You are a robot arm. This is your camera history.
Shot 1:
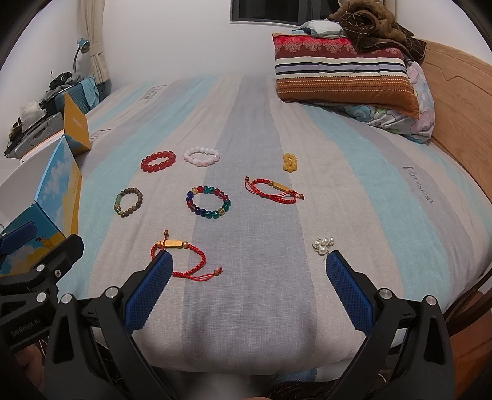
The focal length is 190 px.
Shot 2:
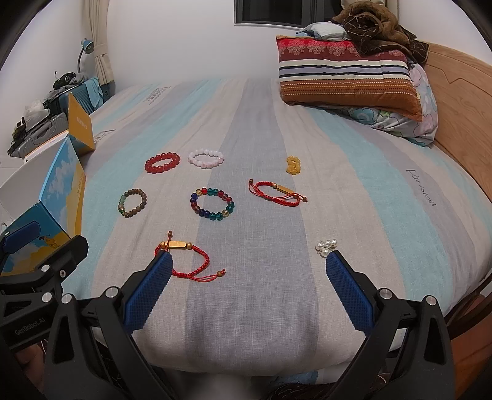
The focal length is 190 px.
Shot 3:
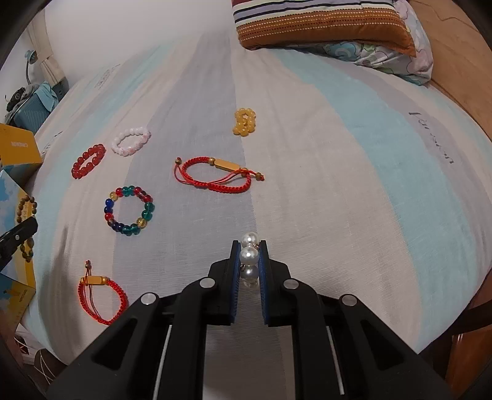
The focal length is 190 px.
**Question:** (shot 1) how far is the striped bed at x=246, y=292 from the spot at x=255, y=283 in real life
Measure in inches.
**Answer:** 0.6

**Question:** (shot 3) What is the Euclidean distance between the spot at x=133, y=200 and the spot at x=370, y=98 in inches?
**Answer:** 16.9

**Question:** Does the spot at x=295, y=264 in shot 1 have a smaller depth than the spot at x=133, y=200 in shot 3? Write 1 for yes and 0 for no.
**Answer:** 0

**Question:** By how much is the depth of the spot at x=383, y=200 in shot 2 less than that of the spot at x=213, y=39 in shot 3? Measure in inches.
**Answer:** 13.1

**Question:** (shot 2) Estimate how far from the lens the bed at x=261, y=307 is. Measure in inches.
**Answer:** 7.1

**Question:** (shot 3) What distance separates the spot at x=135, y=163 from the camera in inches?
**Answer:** 8.3

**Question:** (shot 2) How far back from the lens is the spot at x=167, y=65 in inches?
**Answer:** 37.9

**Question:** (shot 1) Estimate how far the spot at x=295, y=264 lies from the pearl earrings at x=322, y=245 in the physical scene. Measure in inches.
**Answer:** 1.9

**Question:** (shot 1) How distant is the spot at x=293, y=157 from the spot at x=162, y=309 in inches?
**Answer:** 13.8

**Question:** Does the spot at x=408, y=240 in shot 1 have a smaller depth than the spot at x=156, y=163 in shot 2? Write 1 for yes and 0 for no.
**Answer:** 1

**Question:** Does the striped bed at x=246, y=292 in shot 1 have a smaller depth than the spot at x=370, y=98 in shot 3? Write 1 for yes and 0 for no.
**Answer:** 1

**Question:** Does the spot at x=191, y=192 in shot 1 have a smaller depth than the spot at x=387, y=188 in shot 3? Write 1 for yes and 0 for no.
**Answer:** 0

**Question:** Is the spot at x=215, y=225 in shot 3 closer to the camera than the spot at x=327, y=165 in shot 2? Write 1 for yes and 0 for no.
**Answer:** 1

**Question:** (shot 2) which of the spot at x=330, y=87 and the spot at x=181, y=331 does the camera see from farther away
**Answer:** spot at x=330, y=87

